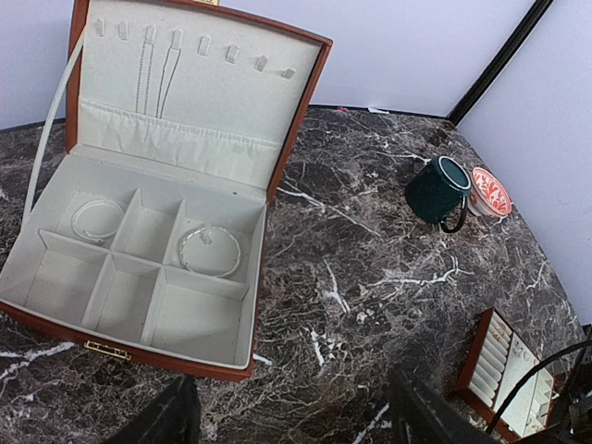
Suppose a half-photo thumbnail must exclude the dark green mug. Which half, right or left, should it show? left
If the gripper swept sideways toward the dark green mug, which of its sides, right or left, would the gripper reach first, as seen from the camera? left
